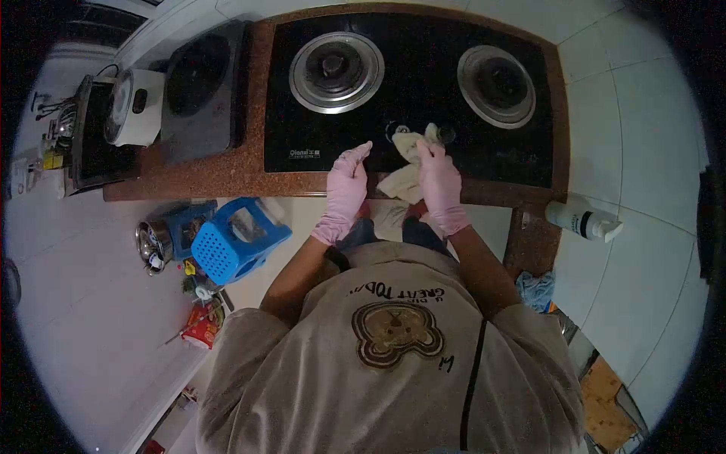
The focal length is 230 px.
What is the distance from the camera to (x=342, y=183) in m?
0.425

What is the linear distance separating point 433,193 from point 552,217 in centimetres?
41.7

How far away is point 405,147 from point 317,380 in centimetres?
45.1

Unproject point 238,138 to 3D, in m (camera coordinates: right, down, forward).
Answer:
(-0.327, -0.232, 0.531)

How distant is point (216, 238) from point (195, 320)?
984mm

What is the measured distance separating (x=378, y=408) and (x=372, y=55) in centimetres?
59.9

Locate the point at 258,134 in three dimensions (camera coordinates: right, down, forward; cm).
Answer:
(-26.3, -23.4, 52.5)

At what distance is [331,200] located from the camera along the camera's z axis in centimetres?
42.7

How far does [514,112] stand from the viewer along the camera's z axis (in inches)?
16.37

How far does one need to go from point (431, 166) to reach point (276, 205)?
3.902ft

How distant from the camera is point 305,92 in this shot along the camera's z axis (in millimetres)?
470

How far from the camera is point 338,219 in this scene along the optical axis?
1.375 ft

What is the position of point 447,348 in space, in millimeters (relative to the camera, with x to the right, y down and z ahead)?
(85, 120, 192)

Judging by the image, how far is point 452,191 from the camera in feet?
1.440

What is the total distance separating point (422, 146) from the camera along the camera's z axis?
1.500 feet

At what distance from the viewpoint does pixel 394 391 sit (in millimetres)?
159

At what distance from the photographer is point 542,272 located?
0.526 metres
